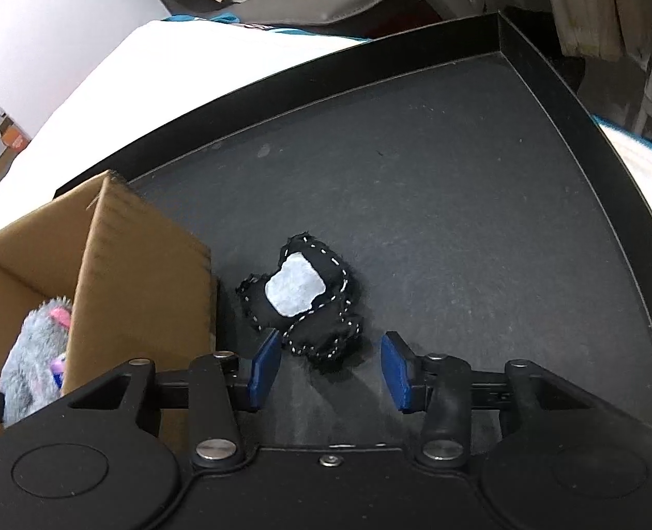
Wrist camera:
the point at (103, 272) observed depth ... 129 mm
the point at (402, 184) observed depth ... 210 mm
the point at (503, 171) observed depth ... 191 mm
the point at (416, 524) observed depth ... 42 mm
